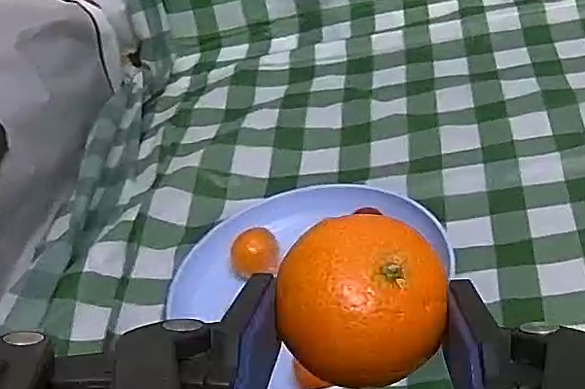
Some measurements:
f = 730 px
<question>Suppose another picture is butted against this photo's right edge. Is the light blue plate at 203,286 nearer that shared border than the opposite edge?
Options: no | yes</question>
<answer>no</answer>
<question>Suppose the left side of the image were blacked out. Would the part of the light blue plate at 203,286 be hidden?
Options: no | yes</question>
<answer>yes</answer>
